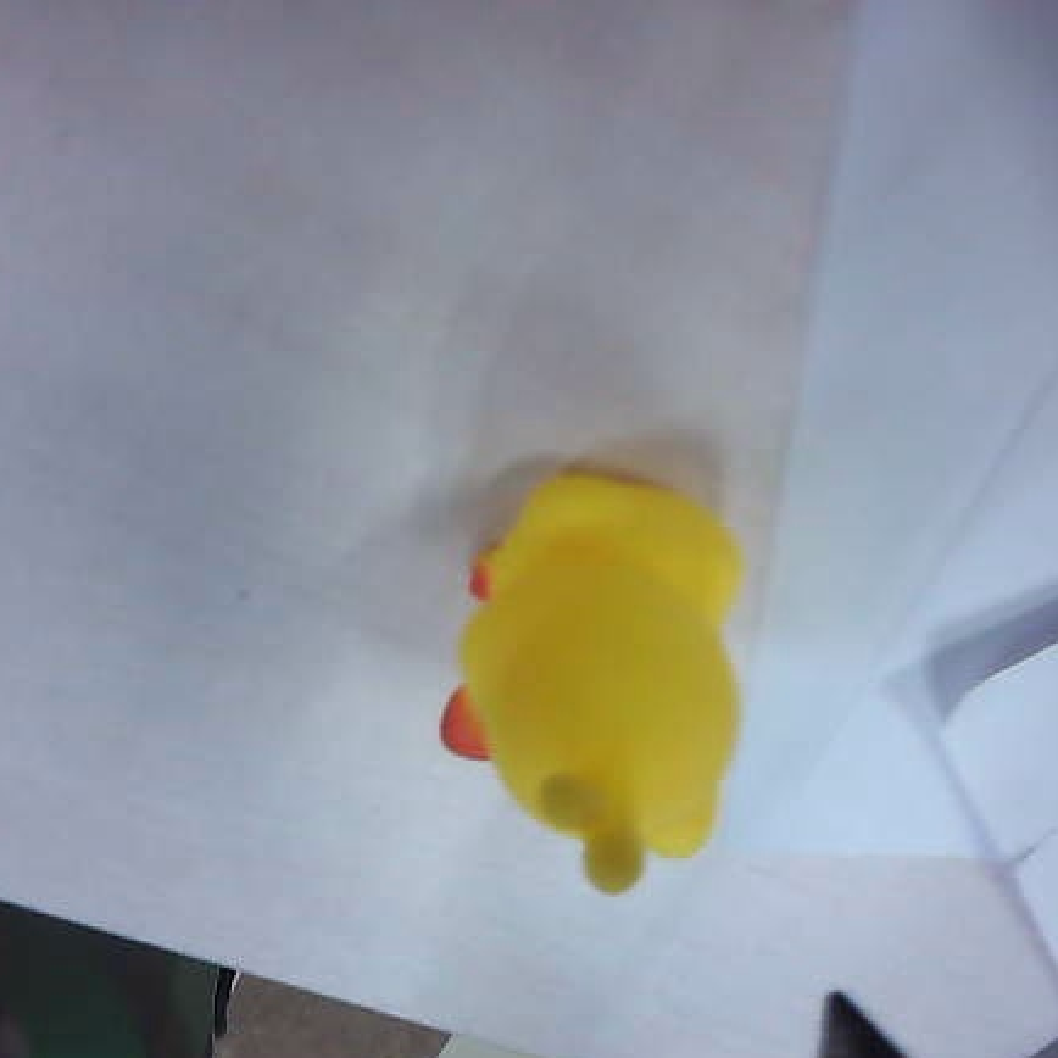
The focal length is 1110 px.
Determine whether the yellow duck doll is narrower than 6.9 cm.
Yes
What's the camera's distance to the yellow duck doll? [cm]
Approximately 13.2 cm
